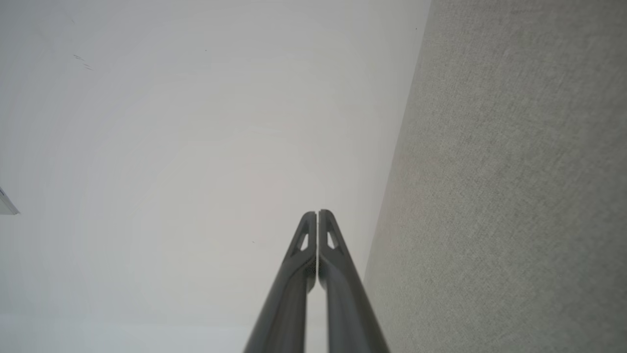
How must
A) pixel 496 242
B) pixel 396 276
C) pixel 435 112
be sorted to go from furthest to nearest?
pixel 396 276 > pixel 435 112 > pixel 496 242

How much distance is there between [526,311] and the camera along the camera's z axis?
144 mm

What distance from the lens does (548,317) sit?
0.427 feet

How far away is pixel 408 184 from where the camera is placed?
1.070ft

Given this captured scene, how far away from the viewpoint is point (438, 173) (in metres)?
0.246

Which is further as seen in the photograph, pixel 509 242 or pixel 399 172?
pixel 399 172

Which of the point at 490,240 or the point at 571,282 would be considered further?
the point at 490,240

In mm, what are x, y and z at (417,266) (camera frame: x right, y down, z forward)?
(125, 110, 288)

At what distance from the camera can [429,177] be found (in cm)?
26.5

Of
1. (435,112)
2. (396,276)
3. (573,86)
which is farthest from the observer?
(396,276)

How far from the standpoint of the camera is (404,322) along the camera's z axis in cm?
32.3

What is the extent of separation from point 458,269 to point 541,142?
0.126 m

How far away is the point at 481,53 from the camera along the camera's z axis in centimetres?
18.9

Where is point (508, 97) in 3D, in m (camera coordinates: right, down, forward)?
(0.133, -0.052, 0.160)

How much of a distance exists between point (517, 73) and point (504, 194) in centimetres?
8.0

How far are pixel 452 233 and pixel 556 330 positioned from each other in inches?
3.87

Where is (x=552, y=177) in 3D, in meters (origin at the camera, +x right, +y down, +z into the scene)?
(0.133, 0.002, 0.130)

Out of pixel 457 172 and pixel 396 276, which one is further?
pixel 396 276

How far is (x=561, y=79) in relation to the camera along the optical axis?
12.4 cm

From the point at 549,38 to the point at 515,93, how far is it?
34 millimetres

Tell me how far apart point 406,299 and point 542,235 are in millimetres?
226

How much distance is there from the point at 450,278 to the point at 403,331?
160mm

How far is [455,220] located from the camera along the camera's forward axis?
8.45 inches
